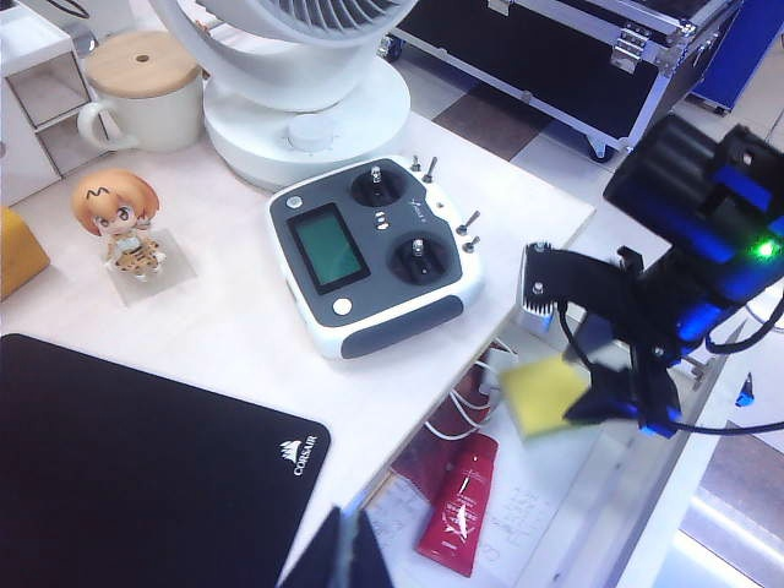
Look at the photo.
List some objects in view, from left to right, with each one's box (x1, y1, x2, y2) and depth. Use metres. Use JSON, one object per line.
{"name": "black mouse pad", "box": [0, 334, 330, 588], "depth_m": 0.374}
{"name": "yellow block", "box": [0, 207, 50, 300], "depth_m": 0.445}
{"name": "white desk organizer", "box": [0, 4, 103, 206], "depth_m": 0.480}
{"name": "anime figurine", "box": [71, 169, 165, 281], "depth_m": 0.409}
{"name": "white mug", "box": [77, 76, 203, 152], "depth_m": 0.539}
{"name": "white fan", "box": [151, 0, 417, 189], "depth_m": 0.532}
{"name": "black flight case", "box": [393, 0, 742, 159], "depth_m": 1.594}
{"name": "red tube", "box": [417, 434, 497, 577], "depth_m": 0.505}

